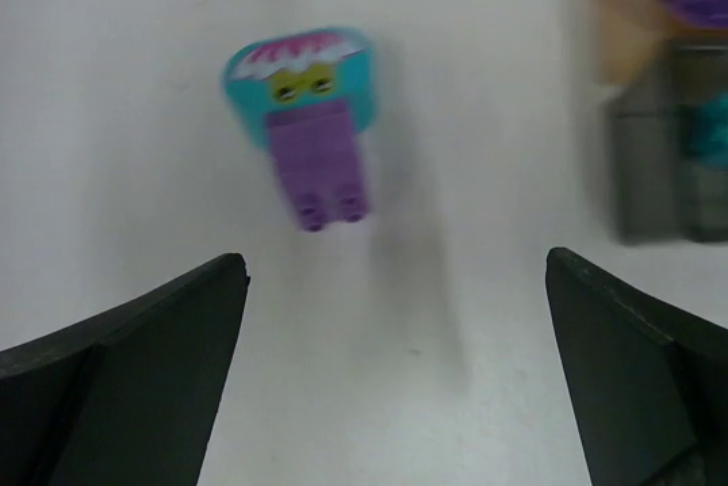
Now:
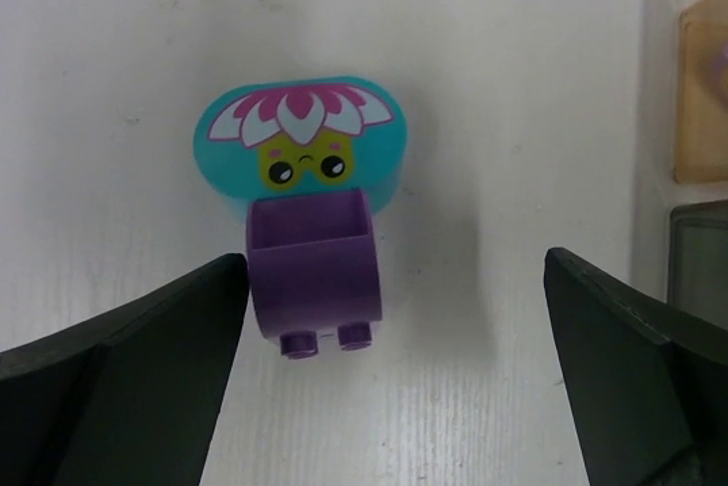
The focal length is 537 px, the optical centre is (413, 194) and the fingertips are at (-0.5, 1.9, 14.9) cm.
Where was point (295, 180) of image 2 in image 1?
[295, 96]
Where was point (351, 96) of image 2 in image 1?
[331, 39]
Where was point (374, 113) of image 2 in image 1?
[349, 47]
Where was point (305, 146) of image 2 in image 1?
[301, 75]
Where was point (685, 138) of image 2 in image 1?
[601, 48]
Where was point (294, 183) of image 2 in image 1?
[295, 98]
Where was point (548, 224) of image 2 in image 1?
[501, 128]
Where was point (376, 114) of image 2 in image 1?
[351, 48]
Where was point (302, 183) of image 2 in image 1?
[301, 98]
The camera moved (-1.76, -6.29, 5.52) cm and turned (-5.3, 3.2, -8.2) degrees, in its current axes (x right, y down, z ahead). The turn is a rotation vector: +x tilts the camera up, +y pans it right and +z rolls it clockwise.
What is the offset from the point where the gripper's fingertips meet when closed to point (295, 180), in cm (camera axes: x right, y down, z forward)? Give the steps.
In image 1: (295, 96)
Lens distortion: small
With the camera's turn undone = (295, 96) rotated by (5.3, -3.2, 8.2) degrees = (280, 23)
Shift in y = 23 - 180 = -157 px
Pixels from centre = 23 - 194 = -171 px
Depth = (focal length × move down - pixels from centre × move ahead) / shift = (537 × (-6.29) - (-171) × 5.52) / (-157) = (-3377.73 - (-943.92)) / (-157) = -2433.81 / (-157) = 15.5 cm
Right of the camera = (x - centre x) × depth / focal length = (295 - 413) × 15.5 / 537 = -3.4 cm
Down from the camera = (y - centre y) × depth / focal length = (180 - 194) × 15.5 / 537 = -0.4 cm
Offset = (right, down, depth) - fingertips = (-3.4, -0.4, 15.5) - (-0.5, 1.9, 14.9) = (-2.9, -2.3, 0.6) cm
Between the fingers? no
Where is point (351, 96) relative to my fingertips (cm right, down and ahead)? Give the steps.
In image 1: (331, 39)
Lens distortion: small
With the camera's turn undone = (331, 39) rotated by (5.3, -3.2, 8.2) degrees = (325, -31)
Shift in y = -31 - 96 = -127 px
Pixels from centre = -31 - 194 = -225 px
Depth = (focal length × move down - pixels from centre × move ahead) / shift = (537 × (-6.29) - (-225) × 5.52) / (-127) = (-3377.73 - (-1242)) / (-127) = -2135.73 / (-127) = 16.8 cm
Right of the camera = (x - centre x) × depth / focal length = (351 - 413) × 16.8 / 537 = -1.9 cm
Down from the camera = (y - centre y) × depth / focal length = (96 - 194) × 16.8 / 537 = -3.1 cm
Offset = (right, down, depth) - fingertips = (-1.9, -3.1, 16.8) - (-0.5, 1.9, 14.9) = (-1.4, -5.0, 1.9) cm
Between the fingers? no
